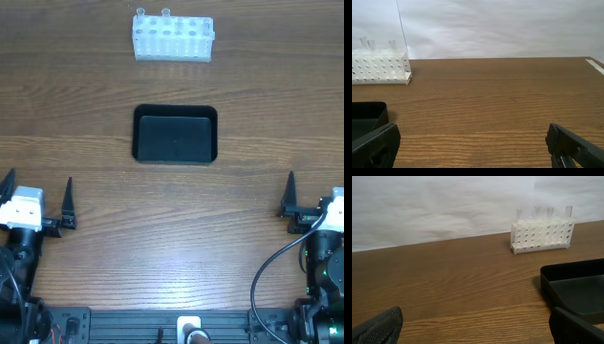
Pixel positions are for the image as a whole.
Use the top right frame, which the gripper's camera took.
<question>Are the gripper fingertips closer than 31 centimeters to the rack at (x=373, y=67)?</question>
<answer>nope</answer>
